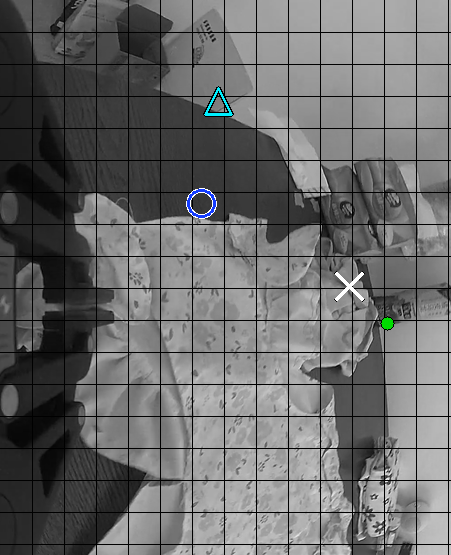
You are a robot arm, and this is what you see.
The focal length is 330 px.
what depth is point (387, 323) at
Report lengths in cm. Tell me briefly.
60.9 centimeters from the camera.

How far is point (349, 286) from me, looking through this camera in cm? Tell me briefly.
Approximately 43.4 centimeters.

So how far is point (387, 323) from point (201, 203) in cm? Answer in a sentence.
I'd say 50.7 centimeters.

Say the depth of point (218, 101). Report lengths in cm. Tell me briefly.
Approximately 90.0 centimeters.

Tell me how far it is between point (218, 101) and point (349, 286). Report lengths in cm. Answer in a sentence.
They're about 74.3 centimeters apart.

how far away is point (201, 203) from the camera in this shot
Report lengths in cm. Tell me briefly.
28.0 centimeters or so.

